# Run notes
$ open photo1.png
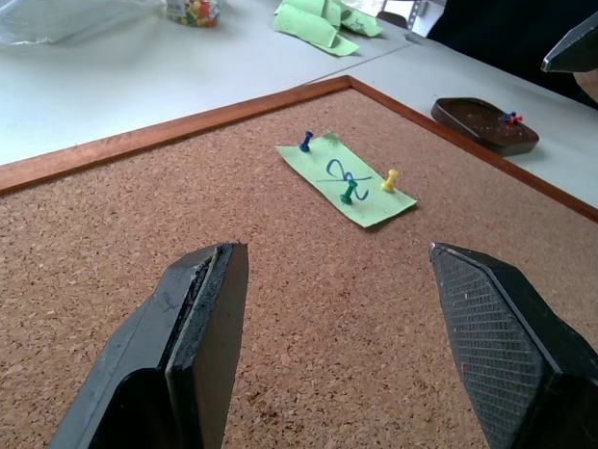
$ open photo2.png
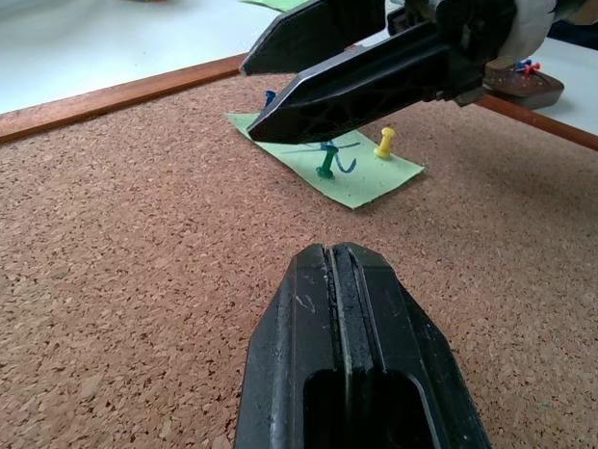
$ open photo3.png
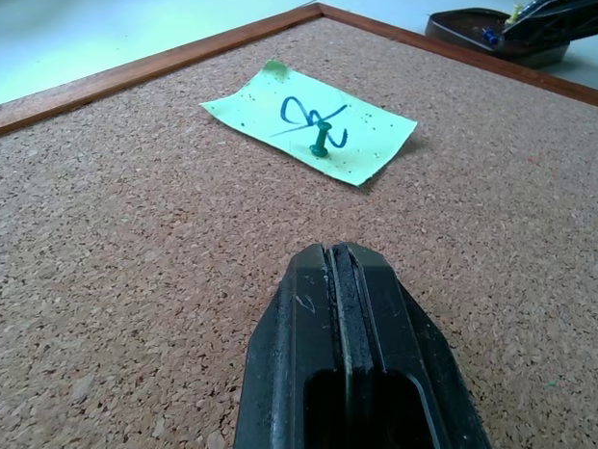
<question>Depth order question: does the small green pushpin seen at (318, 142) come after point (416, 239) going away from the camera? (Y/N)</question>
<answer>Y.</answer>
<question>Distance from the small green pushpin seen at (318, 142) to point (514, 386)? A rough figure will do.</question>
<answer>106 mm.</answer>
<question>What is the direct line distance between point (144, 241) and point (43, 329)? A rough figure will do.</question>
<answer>35 mm.</answer>
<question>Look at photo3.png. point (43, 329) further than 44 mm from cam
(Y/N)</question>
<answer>Y.</answer>
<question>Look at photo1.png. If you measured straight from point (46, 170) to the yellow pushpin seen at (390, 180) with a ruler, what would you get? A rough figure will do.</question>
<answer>190 mm.</answer>
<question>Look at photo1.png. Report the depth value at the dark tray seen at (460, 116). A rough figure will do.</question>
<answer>338 mm.</answer>
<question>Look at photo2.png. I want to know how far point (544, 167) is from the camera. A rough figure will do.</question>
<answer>196 mm.</answer>
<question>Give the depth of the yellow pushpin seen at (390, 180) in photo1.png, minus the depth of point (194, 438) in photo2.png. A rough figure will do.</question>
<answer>160 mm.</answer>
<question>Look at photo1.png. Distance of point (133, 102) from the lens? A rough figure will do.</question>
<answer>254 mm.</answer>
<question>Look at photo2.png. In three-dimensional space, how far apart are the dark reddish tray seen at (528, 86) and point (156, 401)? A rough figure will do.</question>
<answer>310 mm.</answer>
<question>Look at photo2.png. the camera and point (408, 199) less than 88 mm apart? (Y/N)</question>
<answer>N.</answer>
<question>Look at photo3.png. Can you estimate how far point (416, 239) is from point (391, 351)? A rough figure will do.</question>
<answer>70 mm.</answer>
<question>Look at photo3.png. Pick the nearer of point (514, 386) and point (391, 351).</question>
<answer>Point (391, 351).</answer>
